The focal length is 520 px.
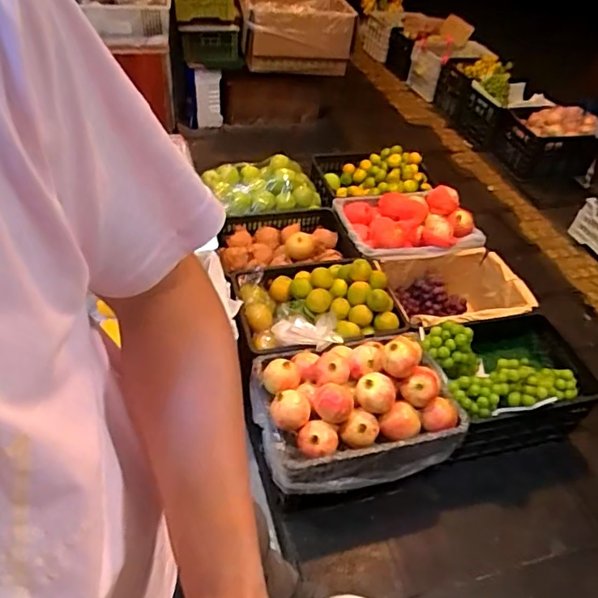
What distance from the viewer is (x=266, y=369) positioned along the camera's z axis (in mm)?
1386

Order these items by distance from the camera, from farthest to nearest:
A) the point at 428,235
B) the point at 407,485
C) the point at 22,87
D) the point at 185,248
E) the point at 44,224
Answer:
1. the point at 428,235
2. the point at 407,485
3. the point at 185,248
4. the point at 44,224
5. the point at 22,87

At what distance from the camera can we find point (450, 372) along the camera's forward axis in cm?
153.7

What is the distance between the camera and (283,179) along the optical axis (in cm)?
210.5

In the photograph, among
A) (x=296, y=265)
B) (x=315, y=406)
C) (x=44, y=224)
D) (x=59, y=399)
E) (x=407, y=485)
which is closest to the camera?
(x=44, y=224)

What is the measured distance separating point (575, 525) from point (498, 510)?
255 mm

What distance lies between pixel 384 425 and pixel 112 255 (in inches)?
44.20

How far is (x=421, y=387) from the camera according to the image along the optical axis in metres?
1.318

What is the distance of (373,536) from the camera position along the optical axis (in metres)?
1.430

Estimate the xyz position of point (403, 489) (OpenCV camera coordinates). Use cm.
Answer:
(30.2, 55.3, 150.9)

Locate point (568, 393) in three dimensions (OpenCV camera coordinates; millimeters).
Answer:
(769, 269, 1486)

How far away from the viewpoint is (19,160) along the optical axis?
225 mm

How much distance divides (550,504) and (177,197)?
1619mm

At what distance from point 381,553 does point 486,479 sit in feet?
1.303

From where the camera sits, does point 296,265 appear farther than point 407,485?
Yes

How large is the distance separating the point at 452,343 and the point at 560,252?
1429 mm

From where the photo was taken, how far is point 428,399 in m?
1.316

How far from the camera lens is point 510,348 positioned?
1740mm

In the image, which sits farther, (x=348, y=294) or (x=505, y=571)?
(x=348, y=294)

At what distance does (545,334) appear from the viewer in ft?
5.667

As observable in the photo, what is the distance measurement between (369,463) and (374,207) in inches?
45.14

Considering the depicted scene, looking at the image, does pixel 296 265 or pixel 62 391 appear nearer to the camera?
pixel 62 391

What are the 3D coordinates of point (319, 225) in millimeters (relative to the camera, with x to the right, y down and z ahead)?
(82, -291, 2068)
